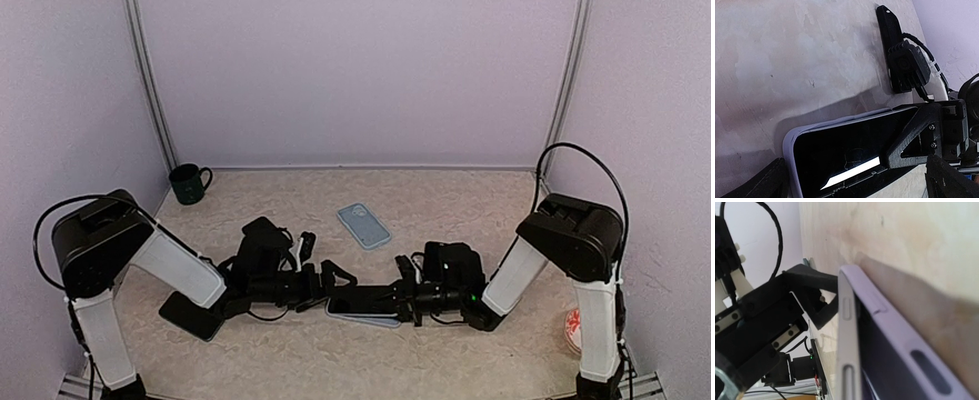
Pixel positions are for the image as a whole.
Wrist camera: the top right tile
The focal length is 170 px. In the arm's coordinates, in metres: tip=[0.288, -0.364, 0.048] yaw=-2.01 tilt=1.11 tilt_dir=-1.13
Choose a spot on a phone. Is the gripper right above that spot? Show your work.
Phone: pixel (839, 151)
Where the gripper would land: (831, 164)
Gap right in the image ≈ 0.007 m
Gap up in the image ≈ 0.009 m
Image right, in the arm's axes = (cos(yaw), sin(yaw)) = (cos(-2.01), sin(-2.01)) = (-0.425, -0.905)
Image up, in the arm's axes = (-sin(yaw), cos(yaw)) = (0.905, -0.425)
Move = gap right × image right + gap up × image up = 0.007 × (-0.425, -0.905) + 0.009 × (0.905, -0.425) = (0.005, -0.010) m
Goal = tip + move = (0.288, -0.364) + (0.005, -0.010) = (0.293, -0.374) m
Distance to move = √(0.005² + (-0.010)²) = 0.011 m
Lined up (within 0.02 m)? 0.011 < 0.02, so yes
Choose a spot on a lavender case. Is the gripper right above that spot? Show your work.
Lavender case: pixel (789, 153)
Where the gripper would land: (831, 164)
Gap right in the image ≈ -0.029 m
Gap up in the image ≈ 0.008 m
Image right, in the arm's axes = (cos(yaw), sin(yaw)) = (cos(-2.01), sin(-2.01)) = (-0.425, -0.905)
Image up, in the arm's axes = (-sin(yaw), cos(yaw)) = (0.905, -0.425)
Move = gap right × image right + gap up × image up = -0.029 × (-0.425, -0.905) + 0.008 × (0.905, -0.425) = (0.020, 0.023) m
Goal = tip + move = (0.288, -0.364) + (0.020, 0.023) = (0.308, -0.341) m
Distance to move = √(0.020² + 0.023²) = 0.030 m
Lined up (within 0.02 m)? 0.030 ≥ 0.02, so no
